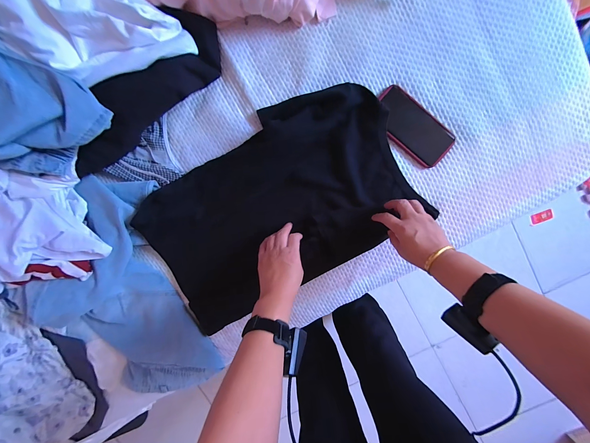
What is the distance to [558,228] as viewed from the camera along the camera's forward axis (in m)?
1.036

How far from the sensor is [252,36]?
18.96 inches

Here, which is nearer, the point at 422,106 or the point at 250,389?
the point at 250,389

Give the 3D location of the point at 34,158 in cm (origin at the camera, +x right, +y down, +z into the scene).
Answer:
(-44.7, -10.9, 42.9)

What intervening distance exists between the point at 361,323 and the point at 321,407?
10.02 inches

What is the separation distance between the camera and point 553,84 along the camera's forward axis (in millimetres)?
481

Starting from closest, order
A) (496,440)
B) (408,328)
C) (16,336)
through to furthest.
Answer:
(16,336), (408,328), (496,440)

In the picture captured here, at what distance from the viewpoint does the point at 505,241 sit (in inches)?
40.84

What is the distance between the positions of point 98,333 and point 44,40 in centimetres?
58.3

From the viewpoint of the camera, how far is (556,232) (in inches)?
40.88

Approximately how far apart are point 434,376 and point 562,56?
126.0 cm

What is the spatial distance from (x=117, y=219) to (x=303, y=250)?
14.79 inches

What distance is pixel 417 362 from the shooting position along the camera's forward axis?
118.5cm

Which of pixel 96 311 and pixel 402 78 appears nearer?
pixel 402 78

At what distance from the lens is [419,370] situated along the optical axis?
1.188 meters

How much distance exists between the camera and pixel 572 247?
1047mm

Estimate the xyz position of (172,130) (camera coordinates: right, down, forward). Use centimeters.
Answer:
(-25.1, -18.6, 51.1)

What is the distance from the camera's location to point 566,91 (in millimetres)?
483

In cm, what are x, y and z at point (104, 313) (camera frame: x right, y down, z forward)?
(-43.4, 21.0, 56.8)

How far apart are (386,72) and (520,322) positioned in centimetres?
45.9

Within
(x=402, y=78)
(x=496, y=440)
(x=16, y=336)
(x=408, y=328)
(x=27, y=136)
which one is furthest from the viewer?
(x=496, y=440)

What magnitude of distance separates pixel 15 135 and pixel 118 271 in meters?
0.287

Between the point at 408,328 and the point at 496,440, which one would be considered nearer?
the point at 408,328
